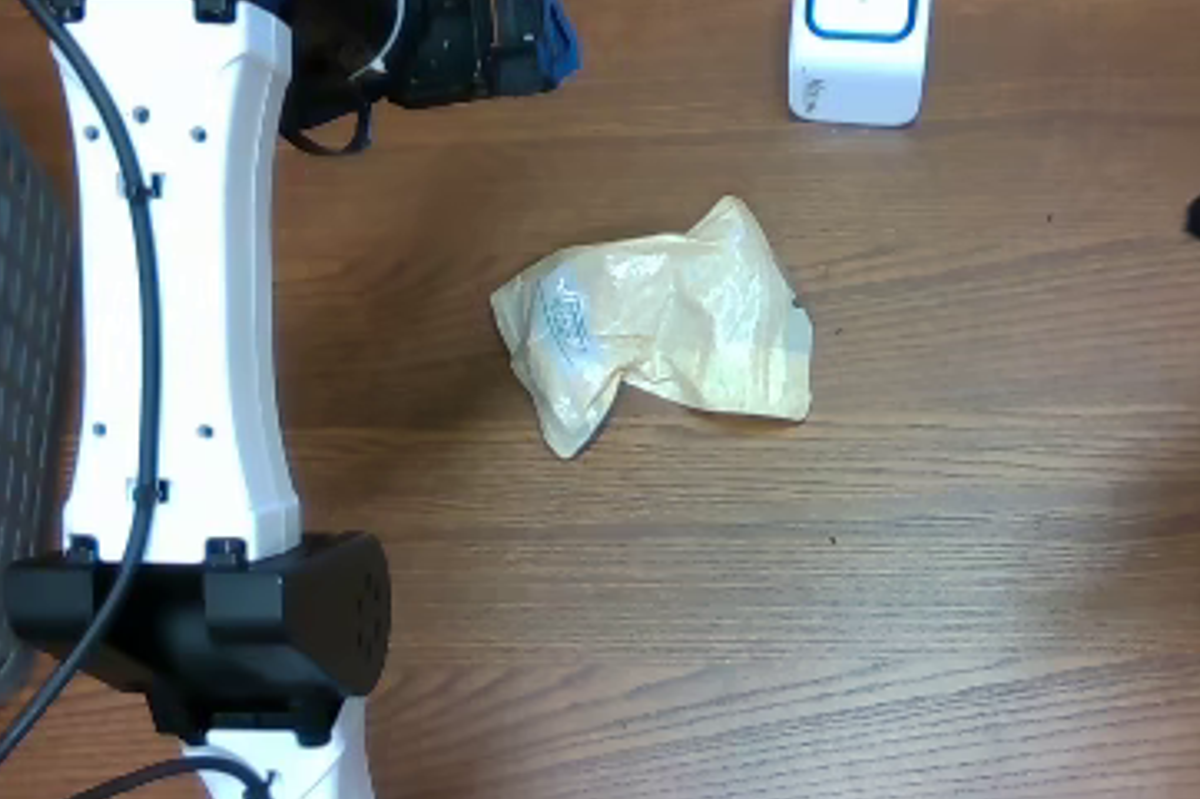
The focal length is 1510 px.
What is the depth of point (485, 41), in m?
0.632
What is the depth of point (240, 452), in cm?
48.6
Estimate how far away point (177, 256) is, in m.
0.474
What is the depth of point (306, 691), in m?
0.550
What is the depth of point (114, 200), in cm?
47.4
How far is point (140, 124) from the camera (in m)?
0.471
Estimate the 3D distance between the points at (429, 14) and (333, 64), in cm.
5.4
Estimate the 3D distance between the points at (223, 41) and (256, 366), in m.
0.105
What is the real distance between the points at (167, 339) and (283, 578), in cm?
8.3
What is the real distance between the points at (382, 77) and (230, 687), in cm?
25.8
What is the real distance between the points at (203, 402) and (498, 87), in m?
0.228
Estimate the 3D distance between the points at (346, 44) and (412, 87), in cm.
4.9
